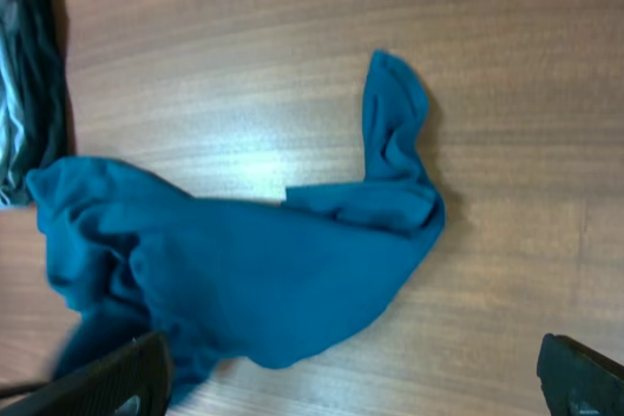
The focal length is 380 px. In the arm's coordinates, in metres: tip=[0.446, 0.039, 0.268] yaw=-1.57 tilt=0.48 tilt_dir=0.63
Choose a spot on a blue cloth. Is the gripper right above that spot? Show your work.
Blue cloth: at (261, 281)
Going straight down, the gripper lands at: (452, 237)
Offset right in the picture ≈ -0.201 m
Offset up in the picture ≈ -0.054 m
Picture right, in the arm's axes = (cos(yaw), sin(yaw)) = (cos(-1.57), sin(-1.57)) = (0.001, -1.000)
Picture up, in the arm's axes = (-sin(yaw), cos(yaw)) = (1.000, 0.001)
Move = offset right · picture right + offset up · picture up = -0.201 · (0.001, -1.000) + (-0.054) · (1.000, 0.001) = (-0.054, 0.201) m
New position = tip + move = (0.446, 0.039) + (-0.054, 0.201) = (0.392, 0.240) m
Length of the move = √((-0.054)² + 0.201²) = 0.208 m
Lined up (within 0.02 m)? 0.208 ≥ 0.02, so no
